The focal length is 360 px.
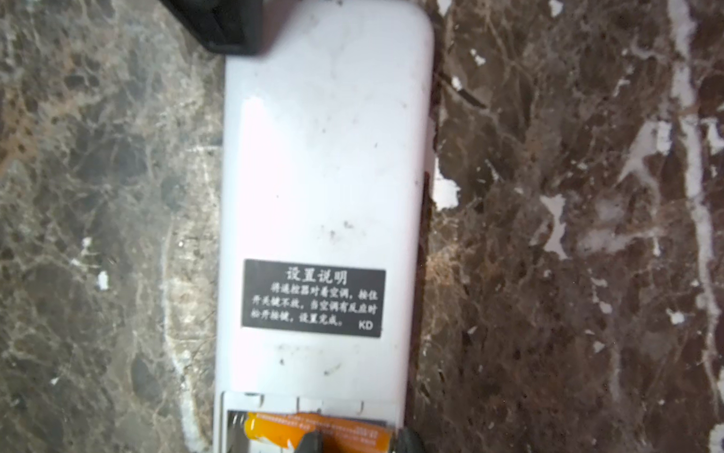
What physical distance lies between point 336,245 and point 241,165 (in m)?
0.030

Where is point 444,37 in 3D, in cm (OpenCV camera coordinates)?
(2.4, -5.2, 11.1)

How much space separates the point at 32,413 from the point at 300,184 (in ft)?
0.360

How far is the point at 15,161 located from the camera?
4.13 inches

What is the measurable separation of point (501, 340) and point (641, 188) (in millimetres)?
62

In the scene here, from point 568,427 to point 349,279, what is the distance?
9.0 cm

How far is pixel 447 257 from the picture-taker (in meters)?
0.113

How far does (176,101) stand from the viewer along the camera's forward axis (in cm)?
10.7

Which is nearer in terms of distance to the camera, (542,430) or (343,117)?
(343,117)

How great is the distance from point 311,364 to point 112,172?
0.079 meters

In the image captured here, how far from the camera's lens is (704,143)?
0.116 meters

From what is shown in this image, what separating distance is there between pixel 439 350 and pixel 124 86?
4.75 inches

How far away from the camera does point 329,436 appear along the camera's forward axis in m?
0.092

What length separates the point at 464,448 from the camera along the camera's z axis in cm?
11.6

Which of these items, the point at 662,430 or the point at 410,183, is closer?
the point at 410,183

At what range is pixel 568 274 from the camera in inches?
4.55

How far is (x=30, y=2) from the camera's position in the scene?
0.340ft

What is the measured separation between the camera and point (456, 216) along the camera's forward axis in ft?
0.370

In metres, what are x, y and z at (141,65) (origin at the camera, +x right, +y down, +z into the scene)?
(-0.064, -0.043, 0.106)

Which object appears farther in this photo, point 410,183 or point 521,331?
point 521,331

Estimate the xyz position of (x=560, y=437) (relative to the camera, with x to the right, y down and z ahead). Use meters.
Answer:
(0.065, 0.065, 0.117)
